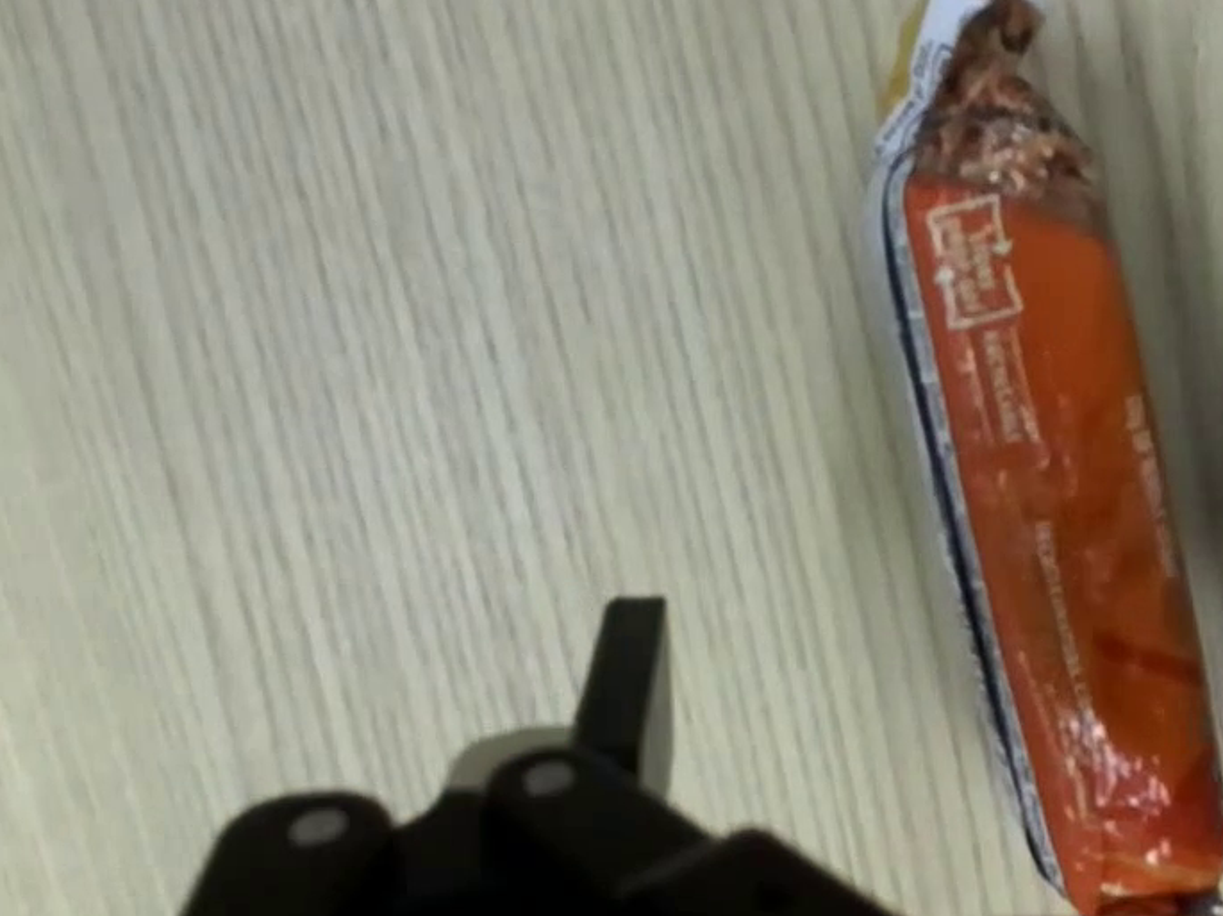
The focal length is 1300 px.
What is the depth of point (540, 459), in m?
0.21
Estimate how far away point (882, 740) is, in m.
0.21
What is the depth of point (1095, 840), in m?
0.16
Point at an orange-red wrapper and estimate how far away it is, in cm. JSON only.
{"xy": [990, 245], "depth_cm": 14.7}
